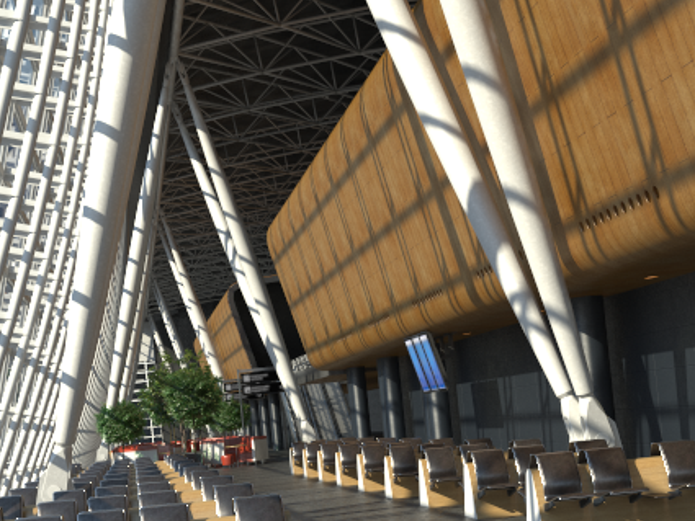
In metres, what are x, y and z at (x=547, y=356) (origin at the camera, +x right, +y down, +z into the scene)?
(2.90, 1.44, 21.68)

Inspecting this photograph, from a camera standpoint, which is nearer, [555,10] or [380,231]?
[555,10]

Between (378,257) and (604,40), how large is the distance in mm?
15953

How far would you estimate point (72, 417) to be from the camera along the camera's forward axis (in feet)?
63.9

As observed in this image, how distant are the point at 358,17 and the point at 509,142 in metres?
40.4

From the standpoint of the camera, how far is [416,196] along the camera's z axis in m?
27.7

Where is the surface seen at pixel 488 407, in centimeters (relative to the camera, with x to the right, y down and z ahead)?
(315, 335, 3312)

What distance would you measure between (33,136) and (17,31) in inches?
108

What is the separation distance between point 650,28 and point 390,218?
14.7m

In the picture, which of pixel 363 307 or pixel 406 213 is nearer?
pixel 406 213

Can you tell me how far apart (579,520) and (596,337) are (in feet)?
27.7

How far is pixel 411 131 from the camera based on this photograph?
26.4 m

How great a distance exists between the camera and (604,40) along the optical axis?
56.1 feet

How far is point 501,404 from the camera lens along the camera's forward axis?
3199 centimetres

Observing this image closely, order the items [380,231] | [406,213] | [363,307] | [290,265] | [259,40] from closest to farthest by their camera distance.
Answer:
[406,213]
[380,231]
[363,307]
[290,265]
[259,40]

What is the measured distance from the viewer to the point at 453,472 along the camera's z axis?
21712 millimetres

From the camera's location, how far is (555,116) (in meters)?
19.3

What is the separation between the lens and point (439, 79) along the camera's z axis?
2286cm

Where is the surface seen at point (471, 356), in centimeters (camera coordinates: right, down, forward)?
(287, 228, 3430)

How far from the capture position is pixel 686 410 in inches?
856

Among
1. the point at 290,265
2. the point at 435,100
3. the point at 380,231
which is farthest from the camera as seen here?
the point at 290,265

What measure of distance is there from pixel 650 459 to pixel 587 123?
174 inches

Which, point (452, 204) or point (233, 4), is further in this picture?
point (233, 4)
